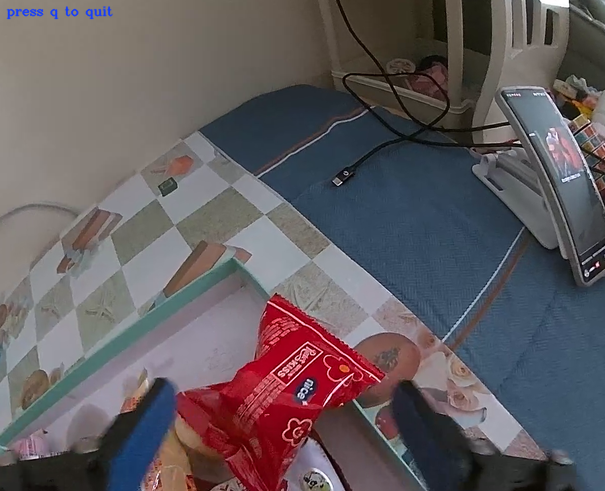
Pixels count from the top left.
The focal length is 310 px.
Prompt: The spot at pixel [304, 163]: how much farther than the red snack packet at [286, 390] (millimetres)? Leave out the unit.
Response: 186

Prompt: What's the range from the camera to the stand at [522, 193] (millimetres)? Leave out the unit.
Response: 232

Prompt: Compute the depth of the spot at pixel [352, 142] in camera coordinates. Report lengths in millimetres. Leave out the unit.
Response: 316

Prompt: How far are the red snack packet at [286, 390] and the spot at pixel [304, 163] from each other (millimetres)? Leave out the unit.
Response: 233

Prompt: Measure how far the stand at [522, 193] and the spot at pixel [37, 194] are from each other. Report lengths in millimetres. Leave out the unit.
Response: 536

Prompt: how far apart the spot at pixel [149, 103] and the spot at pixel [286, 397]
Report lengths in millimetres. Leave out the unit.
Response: 390

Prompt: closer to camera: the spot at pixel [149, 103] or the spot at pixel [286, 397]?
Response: spot at pixel [286, 397]

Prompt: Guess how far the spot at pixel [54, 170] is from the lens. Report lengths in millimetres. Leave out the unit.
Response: 297

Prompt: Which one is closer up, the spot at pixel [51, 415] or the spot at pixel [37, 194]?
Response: spot at pixel [51, 415]

